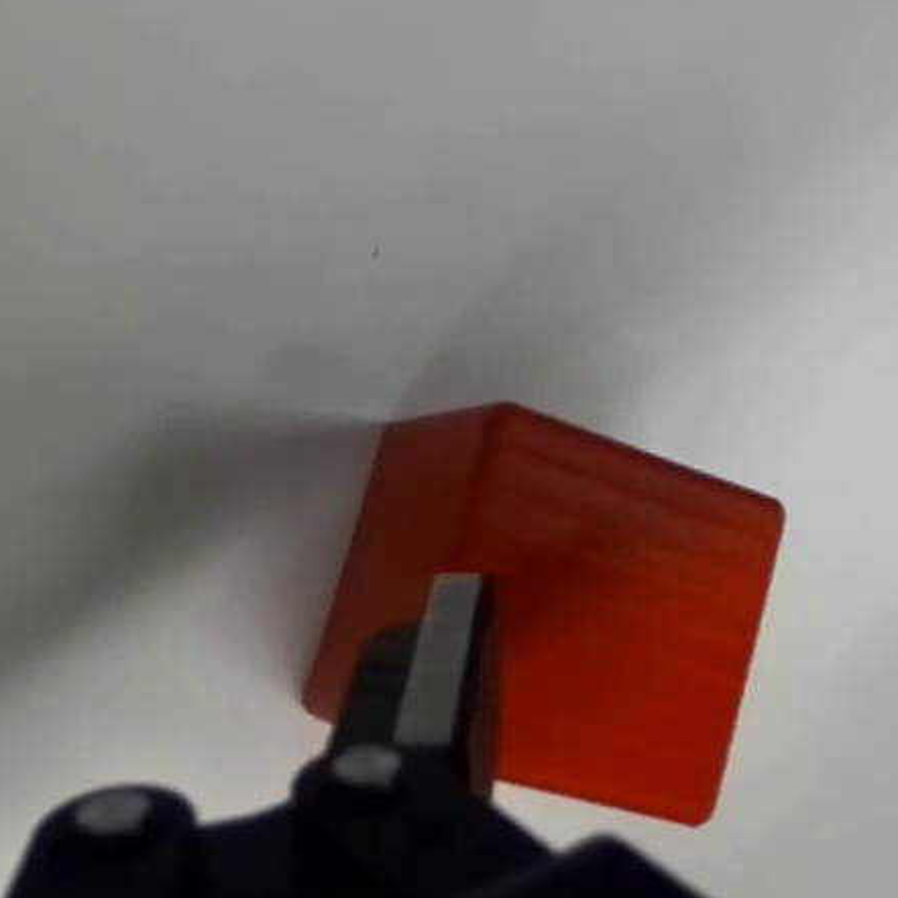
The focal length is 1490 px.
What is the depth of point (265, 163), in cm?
23.5
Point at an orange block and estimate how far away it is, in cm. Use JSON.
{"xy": [624, 642], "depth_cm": 21.4}
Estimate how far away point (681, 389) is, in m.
0.27
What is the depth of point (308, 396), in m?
0.24
